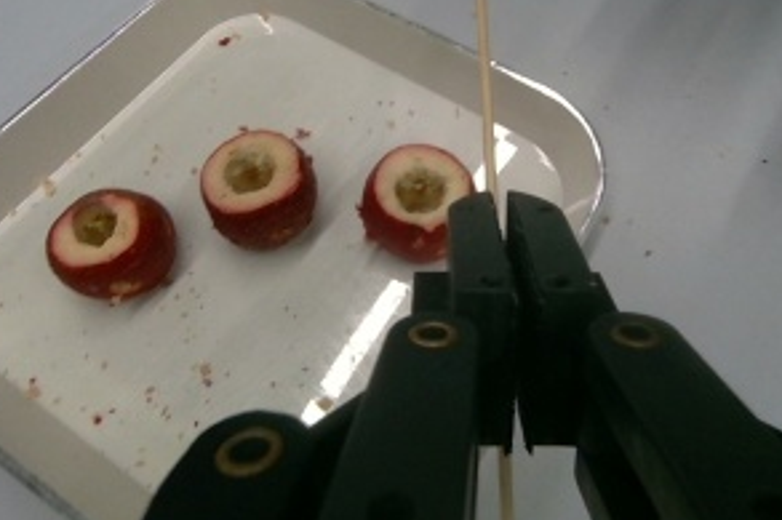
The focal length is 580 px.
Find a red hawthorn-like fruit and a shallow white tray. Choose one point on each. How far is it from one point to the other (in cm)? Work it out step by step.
Red hawthorn-like fruit: at (417, 180), depth ~ 15.5 cm
Shallow white tray: at (81, 382), depth ~ 14.4 cm
Offset across the image ~ 9.8 cm
Depth offset = 15.5 - 14.4 = 1.1 cm
Total distance = sqrt(offset across the image**2 + depth offset**2) = sqrt(9.8**2 + 1.1**2) = 9.9 cm
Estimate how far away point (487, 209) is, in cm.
9.6
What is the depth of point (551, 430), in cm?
7.6
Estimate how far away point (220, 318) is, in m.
0.152
